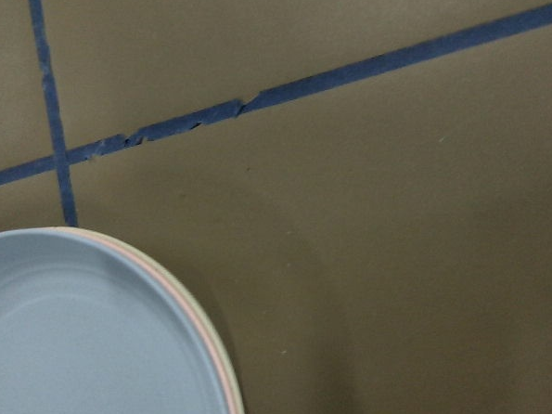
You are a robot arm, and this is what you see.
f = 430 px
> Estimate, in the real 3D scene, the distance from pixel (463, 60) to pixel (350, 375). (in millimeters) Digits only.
177
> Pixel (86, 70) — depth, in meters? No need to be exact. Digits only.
0.28
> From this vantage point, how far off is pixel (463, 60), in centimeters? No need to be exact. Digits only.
22
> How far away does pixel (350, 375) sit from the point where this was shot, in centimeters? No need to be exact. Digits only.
23
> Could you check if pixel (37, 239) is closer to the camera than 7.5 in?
no
